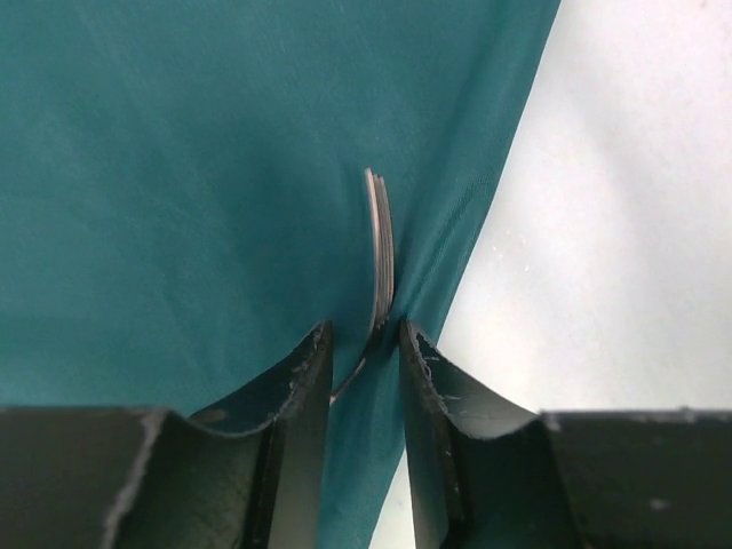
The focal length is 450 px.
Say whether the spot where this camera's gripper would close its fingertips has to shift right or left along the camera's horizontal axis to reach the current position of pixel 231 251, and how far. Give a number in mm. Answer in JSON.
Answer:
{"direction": "left", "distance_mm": 46}

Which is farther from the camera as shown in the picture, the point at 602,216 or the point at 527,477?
the point at 602,216

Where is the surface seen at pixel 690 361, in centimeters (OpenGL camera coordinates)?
(11.1, -2.9, -15.4)

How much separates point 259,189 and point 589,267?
0.12 metres

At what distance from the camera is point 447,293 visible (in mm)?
152

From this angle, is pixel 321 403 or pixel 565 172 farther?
pixel 565 172

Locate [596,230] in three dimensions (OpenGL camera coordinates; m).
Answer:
(0.076, 0.016, -0.149)

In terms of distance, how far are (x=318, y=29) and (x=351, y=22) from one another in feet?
0.04

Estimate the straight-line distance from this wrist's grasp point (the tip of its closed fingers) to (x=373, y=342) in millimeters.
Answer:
6

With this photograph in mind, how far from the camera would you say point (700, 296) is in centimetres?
15.0

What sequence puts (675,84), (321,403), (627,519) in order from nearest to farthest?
(627,519) < (321,403) < (675,84)

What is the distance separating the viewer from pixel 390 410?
0.512ft

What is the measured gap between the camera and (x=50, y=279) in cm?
15.6

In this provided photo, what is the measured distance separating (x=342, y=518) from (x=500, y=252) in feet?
0.37

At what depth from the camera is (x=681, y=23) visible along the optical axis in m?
0.14

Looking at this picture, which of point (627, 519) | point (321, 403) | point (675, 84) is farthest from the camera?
point (675, 84)

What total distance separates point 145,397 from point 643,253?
18.1cm

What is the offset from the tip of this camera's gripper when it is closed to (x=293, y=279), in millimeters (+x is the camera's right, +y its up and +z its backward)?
(-24, 17, -4)

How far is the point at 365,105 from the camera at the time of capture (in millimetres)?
145

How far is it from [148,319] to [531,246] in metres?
0.14

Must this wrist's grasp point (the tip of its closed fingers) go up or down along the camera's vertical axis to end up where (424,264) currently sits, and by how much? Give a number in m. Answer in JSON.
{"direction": "up", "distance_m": 0.022}

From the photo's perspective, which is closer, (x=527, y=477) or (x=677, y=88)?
(x=527, y=477)

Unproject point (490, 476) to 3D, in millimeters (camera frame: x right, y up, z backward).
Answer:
(13, -22, -49)

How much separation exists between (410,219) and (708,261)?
0.10 meters

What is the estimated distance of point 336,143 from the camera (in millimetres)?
147

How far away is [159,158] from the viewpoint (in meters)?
0.15

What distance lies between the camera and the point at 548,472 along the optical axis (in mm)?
34
